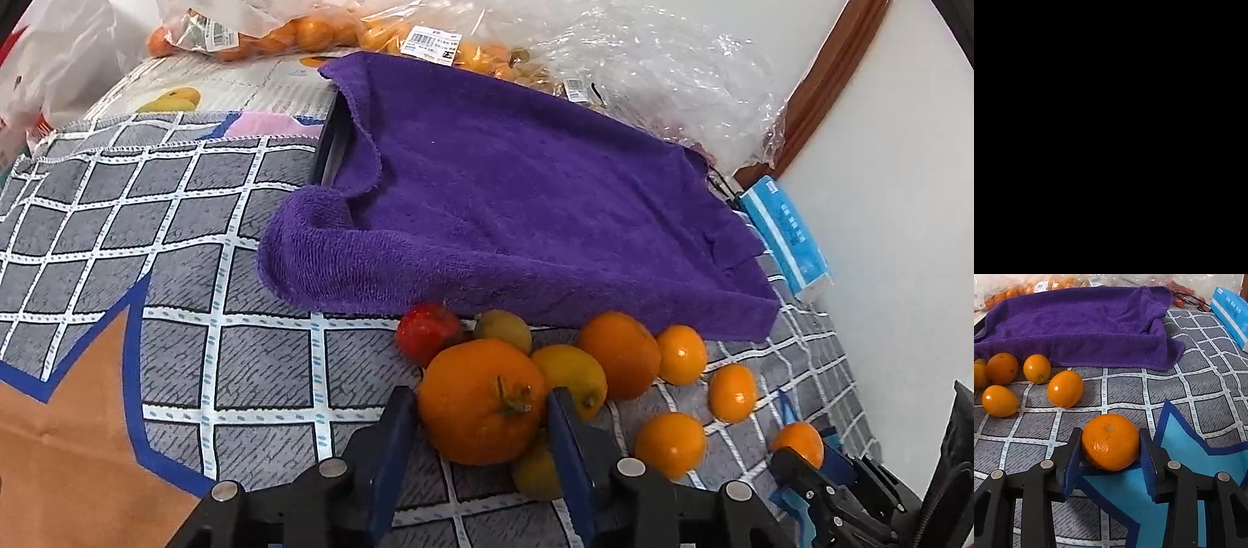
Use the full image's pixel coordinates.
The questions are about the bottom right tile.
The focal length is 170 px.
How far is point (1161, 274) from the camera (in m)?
0.300
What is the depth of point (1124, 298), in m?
0.303
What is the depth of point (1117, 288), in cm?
30.0
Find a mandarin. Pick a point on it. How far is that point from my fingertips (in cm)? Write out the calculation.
Where the fingertips would meet: pixel (1111, 436), depth: about 12.9 cm
Mandarin: pixel (1111, 442), depth: about 9.8 cm
Forward = object depth - fingertip depth = 9.8 - 12.9 = -3.1 cm
Right of the fingertips: about -0.1 cm
Down from the fingertips: about -0.5 cm
Total distance = sqrt(forward^2 + right^2 + down^2) = sqrt((-3.1)^2 + (-0.1)^2 + (-0.5)^2) = 3.1 cm
